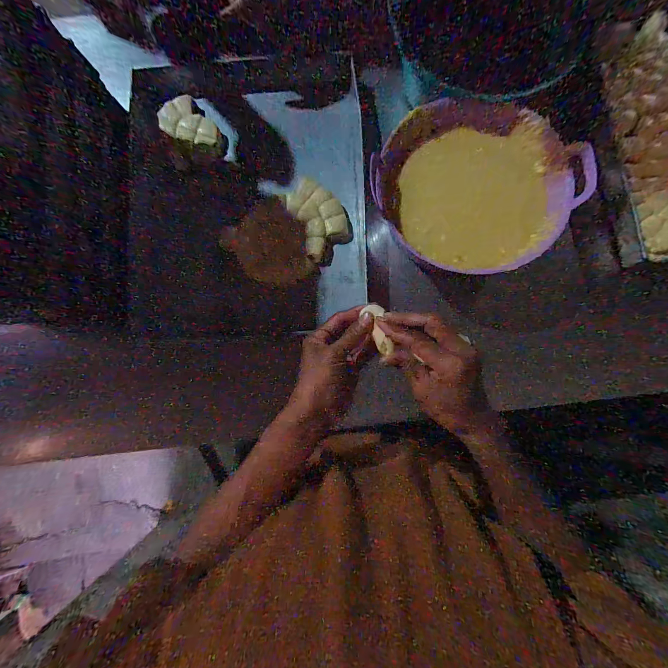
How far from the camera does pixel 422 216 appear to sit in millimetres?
569

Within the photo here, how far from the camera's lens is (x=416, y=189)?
558mm

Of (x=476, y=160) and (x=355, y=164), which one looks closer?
(x=476, y=160)

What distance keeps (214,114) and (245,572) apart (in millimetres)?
723

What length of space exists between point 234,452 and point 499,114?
620 mm

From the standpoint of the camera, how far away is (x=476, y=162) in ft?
1.709

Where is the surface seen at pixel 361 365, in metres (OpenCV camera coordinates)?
(0.031, 0.035, 0.346)

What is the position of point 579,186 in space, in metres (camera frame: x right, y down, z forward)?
(0.362, -0.217, 0.450)

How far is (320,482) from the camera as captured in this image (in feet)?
1.055

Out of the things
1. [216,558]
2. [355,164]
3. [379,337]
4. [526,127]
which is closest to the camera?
[216,558]

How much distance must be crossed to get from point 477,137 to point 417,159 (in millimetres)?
99

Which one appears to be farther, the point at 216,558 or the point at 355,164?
the point at 355,164

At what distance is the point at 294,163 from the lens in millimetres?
585

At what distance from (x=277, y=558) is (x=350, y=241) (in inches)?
19.11

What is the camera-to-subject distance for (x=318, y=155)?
0.588m

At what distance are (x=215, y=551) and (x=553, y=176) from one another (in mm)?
654

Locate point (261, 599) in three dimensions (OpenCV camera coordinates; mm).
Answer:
(-62, 227, 261)

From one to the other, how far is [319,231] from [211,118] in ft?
1.011

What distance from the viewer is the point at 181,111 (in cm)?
57.1

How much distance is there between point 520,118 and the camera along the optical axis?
476mm

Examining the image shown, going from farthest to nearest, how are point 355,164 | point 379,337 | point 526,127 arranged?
point 355,164
point 526,127
point 379,337

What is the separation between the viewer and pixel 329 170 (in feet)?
1.889

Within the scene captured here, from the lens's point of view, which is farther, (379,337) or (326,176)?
(326,176)
